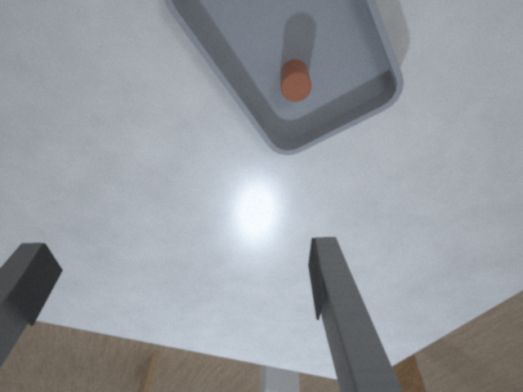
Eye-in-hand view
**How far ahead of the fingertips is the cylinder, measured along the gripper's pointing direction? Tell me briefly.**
About 0.181 m, forward only.

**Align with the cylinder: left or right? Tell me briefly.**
Confirmed: right.

